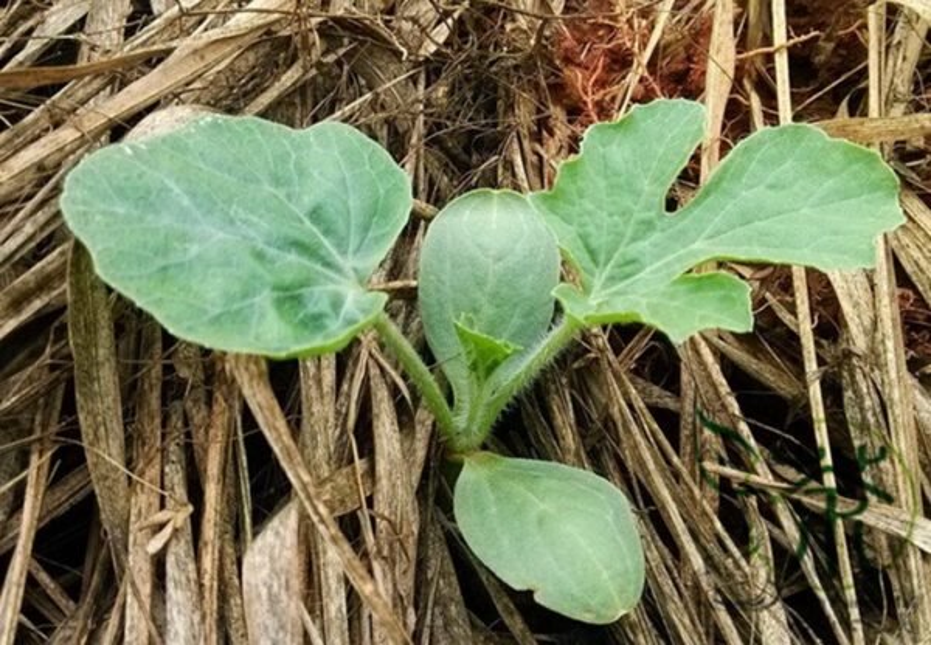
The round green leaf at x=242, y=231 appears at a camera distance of 10.6in.
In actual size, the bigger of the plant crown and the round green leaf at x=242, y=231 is the plant crown.
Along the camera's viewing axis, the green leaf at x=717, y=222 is 11.4in out.
